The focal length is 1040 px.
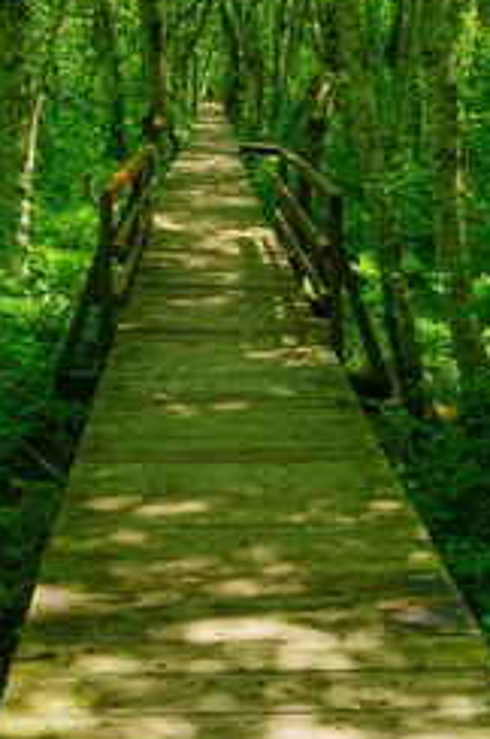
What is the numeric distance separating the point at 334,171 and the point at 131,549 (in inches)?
552

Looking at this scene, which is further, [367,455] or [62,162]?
[62,162]

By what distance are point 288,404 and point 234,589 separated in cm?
259

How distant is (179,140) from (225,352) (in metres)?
19.3

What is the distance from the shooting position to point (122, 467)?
19.7 ft

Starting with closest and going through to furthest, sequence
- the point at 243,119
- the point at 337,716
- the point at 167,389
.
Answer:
the point at 337,716 → the point at 167,389 → the point at 243,119

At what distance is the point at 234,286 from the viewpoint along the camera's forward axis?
1050 centimetres

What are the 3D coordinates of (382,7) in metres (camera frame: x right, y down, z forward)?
(3.25, -8.56, 23.87)

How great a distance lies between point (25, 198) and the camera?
34.8 feet

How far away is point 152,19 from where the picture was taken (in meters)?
18.3

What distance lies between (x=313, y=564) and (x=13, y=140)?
22.0ft

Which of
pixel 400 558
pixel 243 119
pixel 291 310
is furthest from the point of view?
pixel 243 119

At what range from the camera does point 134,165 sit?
976cm

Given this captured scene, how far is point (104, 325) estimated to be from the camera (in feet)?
26.5

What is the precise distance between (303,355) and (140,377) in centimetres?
136

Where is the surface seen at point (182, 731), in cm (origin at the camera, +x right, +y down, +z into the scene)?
(-21, 122, 368)

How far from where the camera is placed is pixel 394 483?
576 cm

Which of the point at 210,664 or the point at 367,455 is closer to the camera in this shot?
the point at 210,664

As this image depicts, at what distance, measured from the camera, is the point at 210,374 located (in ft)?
25.4

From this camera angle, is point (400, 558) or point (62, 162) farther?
point (62, 162)

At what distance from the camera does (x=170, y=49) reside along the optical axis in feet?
132

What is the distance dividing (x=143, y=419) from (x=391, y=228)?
9.75 ft

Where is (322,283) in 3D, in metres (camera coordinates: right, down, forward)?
(0.68, -0.77, 9.09)
